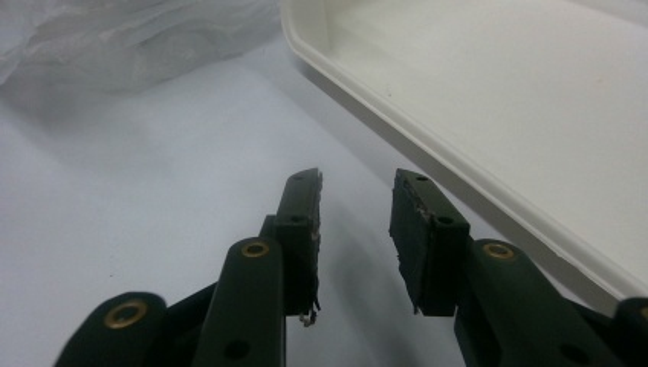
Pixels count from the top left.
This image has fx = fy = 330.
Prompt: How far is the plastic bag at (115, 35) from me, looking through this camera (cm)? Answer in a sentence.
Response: The plastic bag at (115, 35) has a depth from the camera of 21.4 cm.

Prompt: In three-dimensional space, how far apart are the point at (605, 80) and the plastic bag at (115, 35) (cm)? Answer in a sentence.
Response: Measured point to point, the point at (605, 80) and the plastic bag at (115, 35) are 28.9 cm apart.

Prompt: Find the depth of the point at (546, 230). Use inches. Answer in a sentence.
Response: In this image, the depth of the point at (546, 230) is roughly 4.6 in.

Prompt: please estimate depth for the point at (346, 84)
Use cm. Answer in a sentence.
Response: Relative to the camera, the point at (346, 84) sits at a depth of 15.3 cm.

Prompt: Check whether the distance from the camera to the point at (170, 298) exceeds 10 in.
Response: Nope.

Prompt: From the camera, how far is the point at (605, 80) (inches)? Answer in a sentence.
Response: The range from the camera to the point at (605, 80) is 6.7 in.

